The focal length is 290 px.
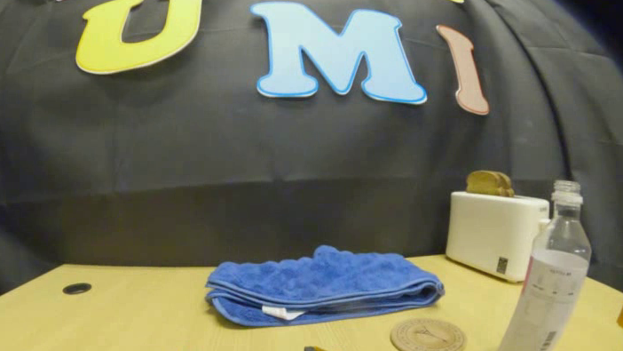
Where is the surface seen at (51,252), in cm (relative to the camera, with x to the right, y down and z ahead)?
(-60.3, 17.5, 43.4)

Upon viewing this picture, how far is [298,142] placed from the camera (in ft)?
1.860

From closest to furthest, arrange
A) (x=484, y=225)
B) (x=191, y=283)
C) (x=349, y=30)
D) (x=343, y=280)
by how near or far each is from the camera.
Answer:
(x=343, y=280)
(x=191, y=283)
(x=484, y=225)
(x=349, y=30)

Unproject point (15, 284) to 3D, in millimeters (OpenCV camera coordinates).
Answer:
(-743, 272, 367)

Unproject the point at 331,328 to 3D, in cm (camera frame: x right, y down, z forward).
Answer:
(3.4, 20.8, 30.1)

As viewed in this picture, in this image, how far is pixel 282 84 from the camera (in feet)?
1.860

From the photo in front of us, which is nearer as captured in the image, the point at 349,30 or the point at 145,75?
the point at 145,75

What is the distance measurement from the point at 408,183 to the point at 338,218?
189mm

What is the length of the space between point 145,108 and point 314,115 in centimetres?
34.4

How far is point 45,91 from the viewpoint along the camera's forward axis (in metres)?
0.416

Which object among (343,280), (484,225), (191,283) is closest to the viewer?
(343,280)

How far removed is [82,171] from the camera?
0.446 m

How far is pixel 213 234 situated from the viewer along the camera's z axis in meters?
0.523

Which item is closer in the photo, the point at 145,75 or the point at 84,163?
the point at 84,163

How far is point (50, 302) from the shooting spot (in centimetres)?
26.2

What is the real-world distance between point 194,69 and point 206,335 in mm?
553

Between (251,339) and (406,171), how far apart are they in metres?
0.503

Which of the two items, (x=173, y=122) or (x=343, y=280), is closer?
(x=343, y=280)

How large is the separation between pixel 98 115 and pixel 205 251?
0.405m

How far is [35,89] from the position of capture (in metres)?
0.406

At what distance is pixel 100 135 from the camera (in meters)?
0.462

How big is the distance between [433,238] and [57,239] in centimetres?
89.5

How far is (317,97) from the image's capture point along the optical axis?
584 millimetres
